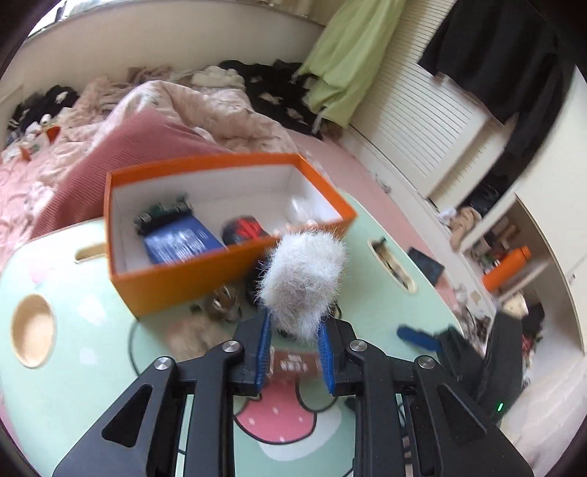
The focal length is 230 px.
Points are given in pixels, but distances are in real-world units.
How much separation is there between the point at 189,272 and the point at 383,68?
3.655 ft

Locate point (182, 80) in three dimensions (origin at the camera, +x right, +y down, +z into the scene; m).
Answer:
(-0.532, -0.794, 0.771)

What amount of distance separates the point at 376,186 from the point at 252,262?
82.4cm

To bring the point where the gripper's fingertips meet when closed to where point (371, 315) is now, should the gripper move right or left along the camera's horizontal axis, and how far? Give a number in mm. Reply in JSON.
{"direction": "right", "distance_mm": 90}

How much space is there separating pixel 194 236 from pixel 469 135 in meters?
0.867

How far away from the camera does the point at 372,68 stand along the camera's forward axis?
2.308ft

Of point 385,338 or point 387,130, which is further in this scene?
point 387,130

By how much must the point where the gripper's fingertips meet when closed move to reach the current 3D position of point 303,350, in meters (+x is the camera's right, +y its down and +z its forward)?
(0.010, 0.060, 0.058)

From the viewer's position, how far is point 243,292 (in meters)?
0.200

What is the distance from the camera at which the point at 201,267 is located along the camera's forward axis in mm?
148

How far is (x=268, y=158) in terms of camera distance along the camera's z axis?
269 millimetres

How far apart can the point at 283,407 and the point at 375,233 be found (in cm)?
28.4

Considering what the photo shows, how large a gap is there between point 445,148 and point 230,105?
746 mm

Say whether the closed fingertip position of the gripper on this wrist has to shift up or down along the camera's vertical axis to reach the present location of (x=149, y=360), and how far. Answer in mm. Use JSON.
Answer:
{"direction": "down", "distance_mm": 57}

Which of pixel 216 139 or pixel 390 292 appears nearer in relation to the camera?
pixel 390 292

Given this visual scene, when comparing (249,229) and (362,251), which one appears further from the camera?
(362,251)

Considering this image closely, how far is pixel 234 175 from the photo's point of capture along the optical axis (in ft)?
0.847

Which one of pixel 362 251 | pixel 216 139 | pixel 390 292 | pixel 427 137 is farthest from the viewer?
pixel 427 137

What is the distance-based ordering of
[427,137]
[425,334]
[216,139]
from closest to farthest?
[425,334]
[216,139]
[427,137]

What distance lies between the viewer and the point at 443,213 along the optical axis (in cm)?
70.3

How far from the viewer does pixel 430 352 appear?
220 mm

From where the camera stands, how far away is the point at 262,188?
0.301m

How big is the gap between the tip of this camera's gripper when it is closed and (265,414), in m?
0.101

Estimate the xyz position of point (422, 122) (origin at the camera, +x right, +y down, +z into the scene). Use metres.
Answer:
(0.509, -0.485, 0.681)

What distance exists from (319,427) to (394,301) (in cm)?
18.1

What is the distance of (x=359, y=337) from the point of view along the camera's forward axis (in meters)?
0.214

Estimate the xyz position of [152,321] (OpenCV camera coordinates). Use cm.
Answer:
(-12.0, 6.5, 15.8)
